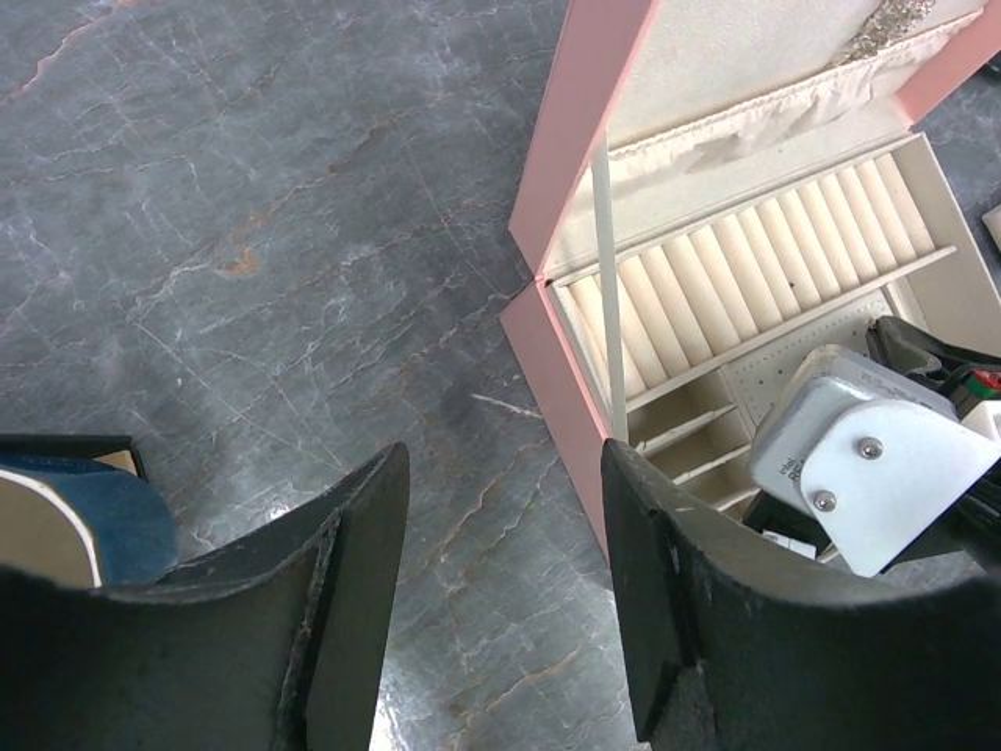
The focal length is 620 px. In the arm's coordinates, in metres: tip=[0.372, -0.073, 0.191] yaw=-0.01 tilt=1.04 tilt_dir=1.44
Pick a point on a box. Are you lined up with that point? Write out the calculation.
Box: pixel (728, 179)
Spot straight below the gripper: (438, 462)
Offset right in the picture ≈ 0.128 m
Offset up in the picture ≈ 0.132 m
Picture right, in the arm's axes = (cos(yaw), sin(yaw)) = (cos(-0.01), sin(-0.01)) = (1.000, -0.010)
Picture up, in the arm's axes = (-sin(yaw), cos(yaw)) = (0.010, 1.000)
Move = offset right * picture right + offset up * picture up = 0.128 * (1.000, -0.010) + 0.132 * (0.010, 1.000) = (0.129, 0.131) m
Goal = tip + move = (0.372, -0.073) + (0.129, 0.131) = (0.501, 0.058) m
Length of the move = sqrt(0.129^2 + 0.131^2) = 0.184 m
Lined up (within 0.02 m)? 0.184 >= 0.02, so no
